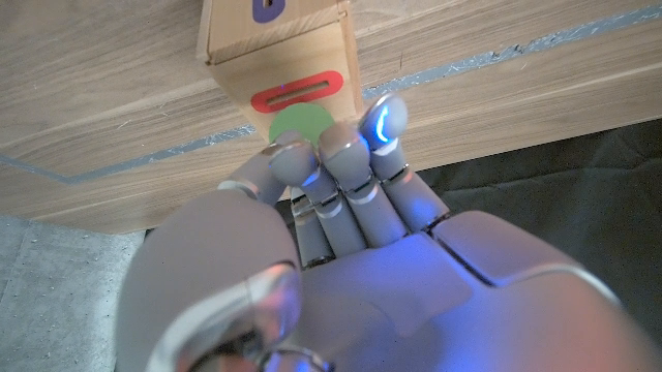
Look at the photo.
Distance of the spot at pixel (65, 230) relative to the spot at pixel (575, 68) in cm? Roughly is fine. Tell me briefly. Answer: Looks like 96 cm.
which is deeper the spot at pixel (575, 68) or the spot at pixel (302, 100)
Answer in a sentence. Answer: The spot at pixel (575, 68) is the farther one.
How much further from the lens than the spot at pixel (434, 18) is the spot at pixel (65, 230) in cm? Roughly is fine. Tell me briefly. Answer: 29 cm farther.
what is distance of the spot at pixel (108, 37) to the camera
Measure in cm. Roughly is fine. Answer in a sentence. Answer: Its depth is about 19 cm.
